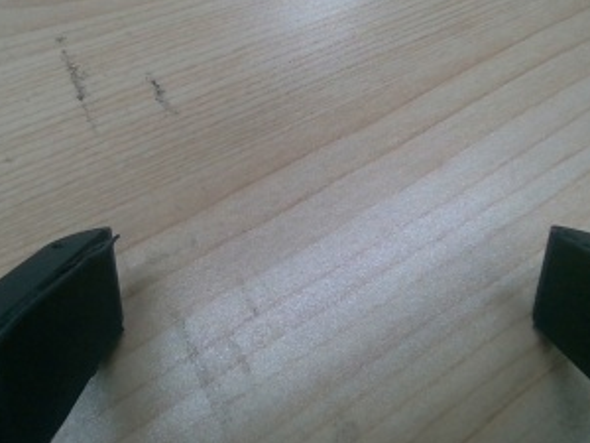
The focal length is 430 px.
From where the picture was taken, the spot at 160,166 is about 11 cm away.
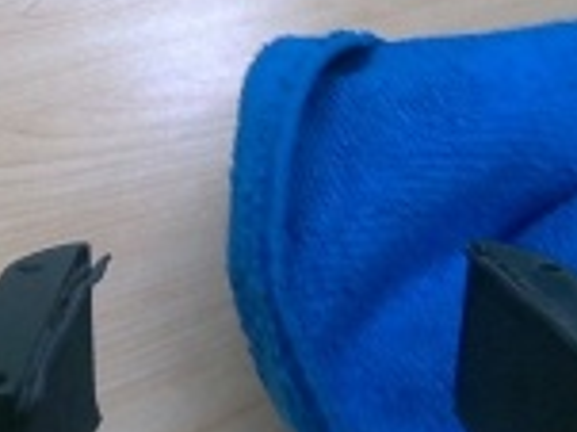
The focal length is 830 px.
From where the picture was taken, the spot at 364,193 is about 15 cm away.
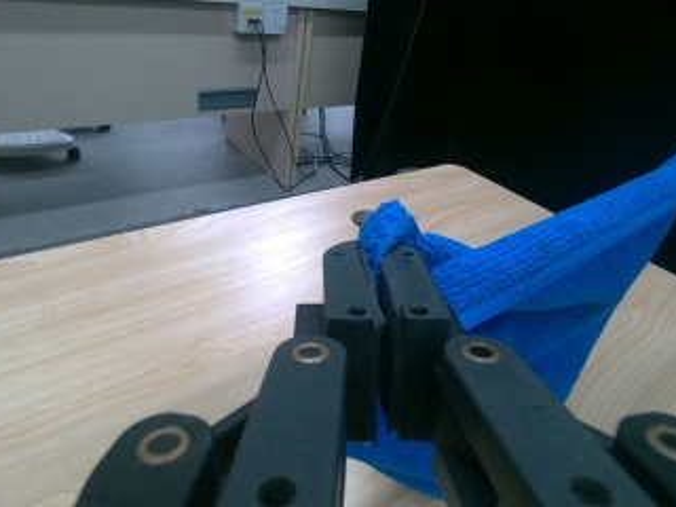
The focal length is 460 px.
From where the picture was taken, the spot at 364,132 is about 163 cm away.
